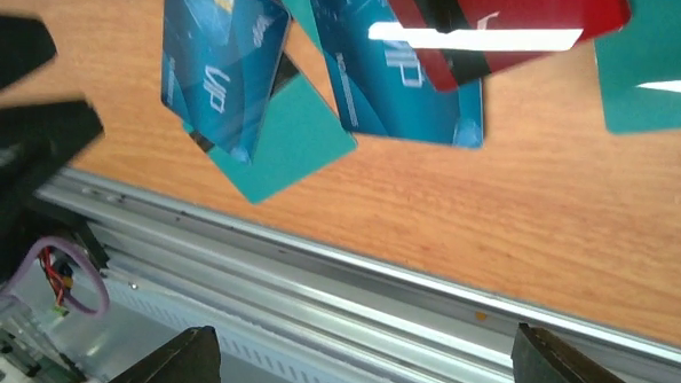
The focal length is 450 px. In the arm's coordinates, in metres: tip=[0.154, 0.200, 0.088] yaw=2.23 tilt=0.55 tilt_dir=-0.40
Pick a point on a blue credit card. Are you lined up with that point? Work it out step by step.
Blue credit card: at (224, 28)
Going straight down, the gripper lands at: (482, 152)
Error right in the image ≈ -0.101 m
Error up in the image ≈ 0.025 m
Image right, in the arm's axes = (cos(yaw), sin(yaw)) = (cos(2.23), sin(2.23)) = (-0.612, 0.790)
Image up, in the arm's axes = (-sin(yaw), cos(yaw)) = (-0.790, -0.612)
Move = error right × image right + error up × image up = -0.101 × (-0.612, 0.790) + 0.025 × (-0.790, -0.612) = (0.042, -0.095) m
New position = tip + move = (0.154, 0.200) + (0.042, -0.095) = (0.196, 0.105) m
Distance to move = √(0.042² + (-0.095)²) = 0.104 m
Lined up (within 0.02 m)? 0.104 ≥ 0.02, so no
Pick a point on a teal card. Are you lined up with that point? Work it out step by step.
Teal card: at (665, 68)
Going straight down, the gripper lands at: (482, 152)
Error right in the image ≈ 0.040 m
Error up in the image ≈ 0.039 m
Image right, in the arm's axes = (cos(yaw), sin(yaw)) = (cos(2.23), sin(2.23)) = (-0.612, 0.790)
Image up, in the arm's axes = (-sin(yaw), cos(yaw)) = (-0.790, -0.612)
Move = error right × image right + error up × image up = 0.040 × (-0.612, 0.790) + 0.039 × (-0.790, -0.612) = (-0.055, 0.008) m
New position = tip + move = (0.154, 0.200) + (-0.055, 0.008) = (0.099, 0.208) m
Distance to move = √((-0.055)² + 0.008²) = 0.056 m
Lined up (within 0.02 m)? 0.056 ≥ 0.02, so no
